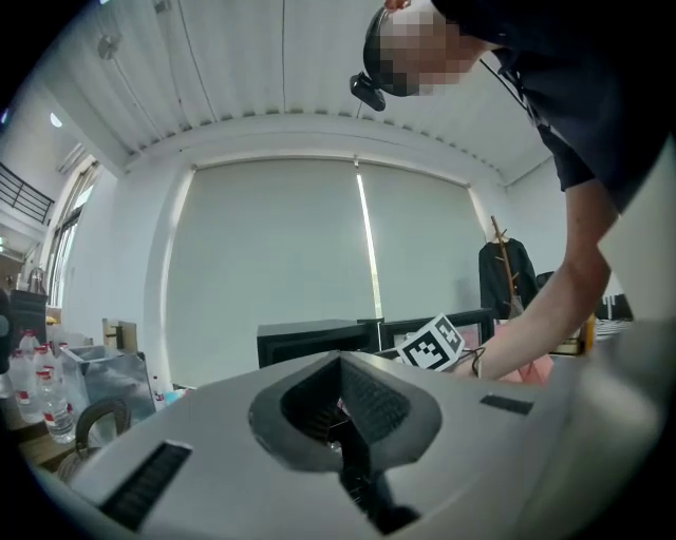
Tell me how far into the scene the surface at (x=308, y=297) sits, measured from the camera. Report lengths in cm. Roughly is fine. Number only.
122
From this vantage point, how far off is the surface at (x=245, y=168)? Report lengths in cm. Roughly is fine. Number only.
140
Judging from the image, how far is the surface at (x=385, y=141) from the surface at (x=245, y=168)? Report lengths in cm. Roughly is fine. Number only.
159
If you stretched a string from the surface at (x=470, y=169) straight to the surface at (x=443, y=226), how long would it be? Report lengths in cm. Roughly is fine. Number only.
132
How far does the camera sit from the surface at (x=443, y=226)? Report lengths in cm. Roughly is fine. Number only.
162
